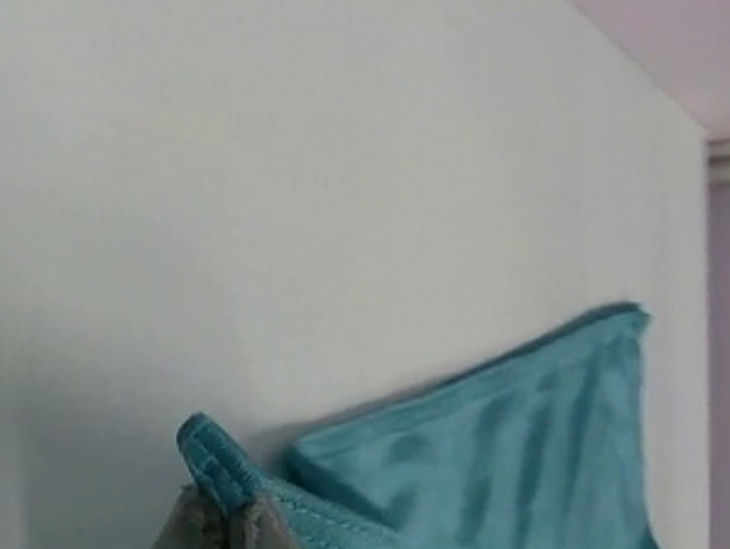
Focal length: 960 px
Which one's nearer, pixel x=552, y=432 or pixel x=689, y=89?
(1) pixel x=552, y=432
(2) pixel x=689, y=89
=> (1)
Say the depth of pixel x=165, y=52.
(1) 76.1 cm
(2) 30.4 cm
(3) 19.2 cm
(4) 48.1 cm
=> (3)
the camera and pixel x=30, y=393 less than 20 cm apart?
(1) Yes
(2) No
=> (1)
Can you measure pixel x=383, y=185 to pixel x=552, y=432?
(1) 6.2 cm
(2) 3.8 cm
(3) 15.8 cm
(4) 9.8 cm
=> (3)
